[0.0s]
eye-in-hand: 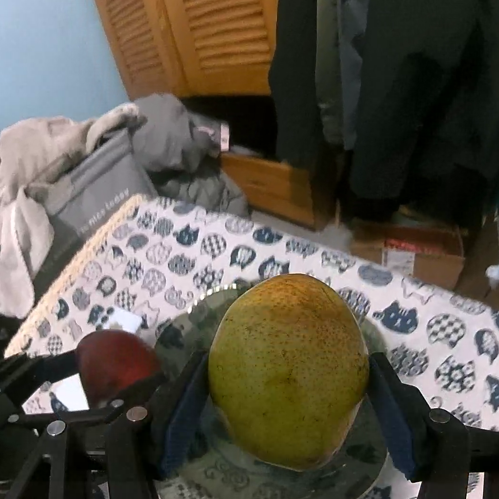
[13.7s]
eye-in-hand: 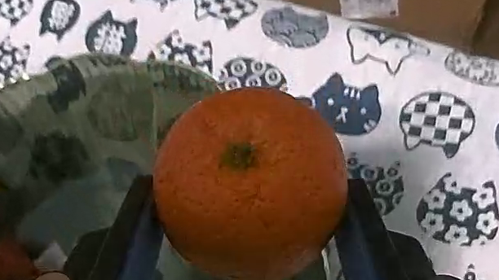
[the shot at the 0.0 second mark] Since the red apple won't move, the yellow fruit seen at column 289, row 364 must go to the left in the image to meet it.
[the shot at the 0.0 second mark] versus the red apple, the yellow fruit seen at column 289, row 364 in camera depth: closer
